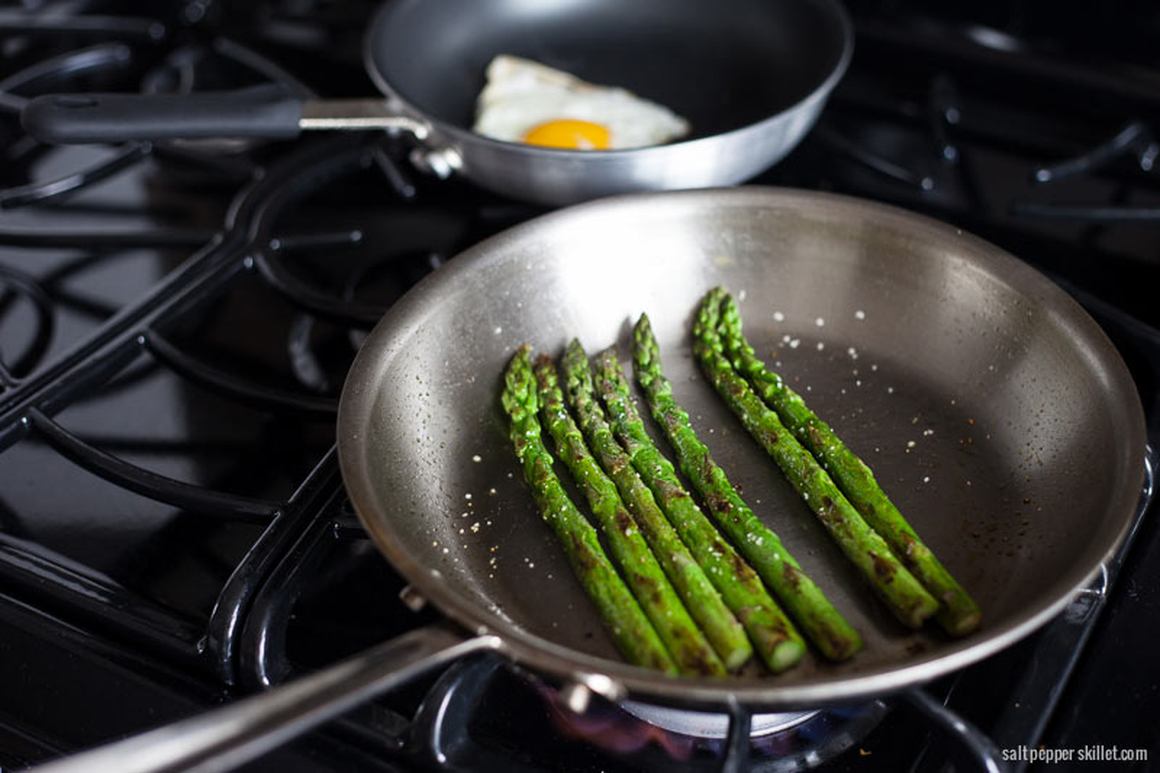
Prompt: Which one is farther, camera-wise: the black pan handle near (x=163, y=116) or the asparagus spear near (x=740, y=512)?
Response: The black pan handle

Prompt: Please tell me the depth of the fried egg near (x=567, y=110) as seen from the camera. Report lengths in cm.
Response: 74.6 cm

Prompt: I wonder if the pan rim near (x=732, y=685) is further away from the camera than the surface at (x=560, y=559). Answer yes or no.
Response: No

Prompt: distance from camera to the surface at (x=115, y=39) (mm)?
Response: 861 mm

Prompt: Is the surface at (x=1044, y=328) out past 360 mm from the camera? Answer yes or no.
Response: Yes

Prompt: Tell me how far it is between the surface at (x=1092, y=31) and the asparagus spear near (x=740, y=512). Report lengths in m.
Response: 0.369 m

